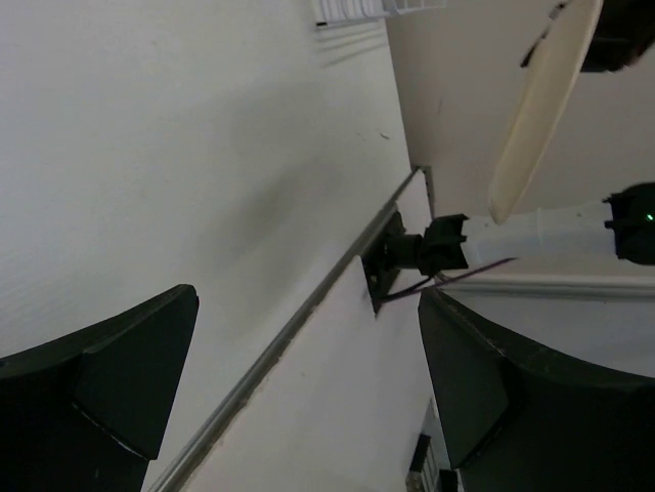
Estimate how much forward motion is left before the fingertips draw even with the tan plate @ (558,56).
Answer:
About 12.1 cm along the axis.
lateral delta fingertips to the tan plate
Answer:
Something like 12.5 cm to the right.
